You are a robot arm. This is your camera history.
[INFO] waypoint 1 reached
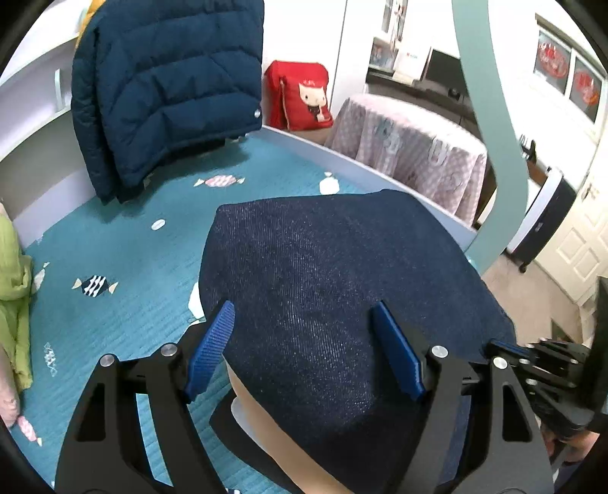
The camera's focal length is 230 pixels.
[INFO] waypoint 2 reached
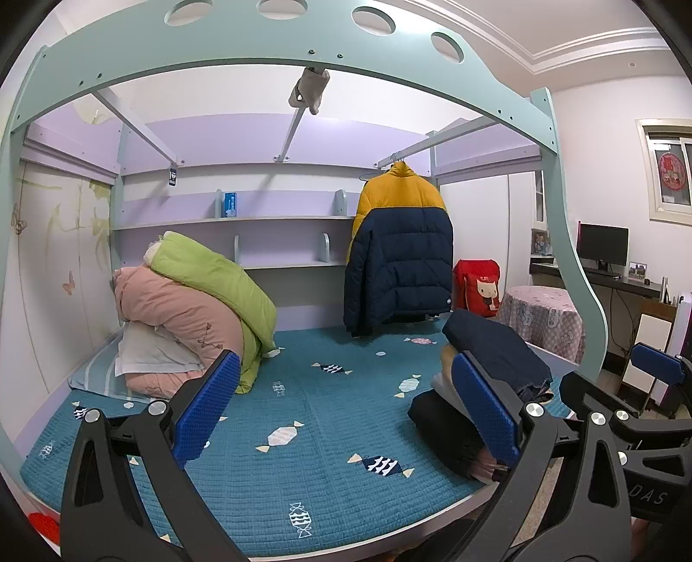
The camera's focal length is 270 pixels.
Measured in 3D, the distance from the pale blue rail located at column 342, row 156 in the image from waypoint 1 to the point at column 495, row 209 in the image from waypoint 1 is 507 millimetres.
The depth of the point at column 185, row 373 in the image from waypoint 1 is 61 millimetres.
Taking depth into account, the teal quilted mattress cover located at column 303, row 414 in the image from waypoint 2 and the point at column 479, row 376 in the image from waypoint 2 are 789 millimetres apart.
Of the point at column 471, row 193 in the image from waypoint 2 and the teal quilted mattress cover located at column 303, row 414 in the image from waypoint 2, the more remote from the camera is the point at column 471, row 193 in the image from waypoint 2.
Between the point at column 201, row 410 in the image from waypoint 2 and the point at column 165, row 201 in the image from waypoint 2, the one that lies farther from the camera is the point at column 165, row 201 in the image from waypoint 2.
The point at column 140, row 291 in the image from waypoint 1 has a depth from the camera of 421 millimetres.
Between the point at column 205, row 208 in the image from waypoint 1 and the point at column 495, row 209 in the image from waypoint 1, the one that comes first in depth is the point at column 495, row 209 in the image from waypoint 1.
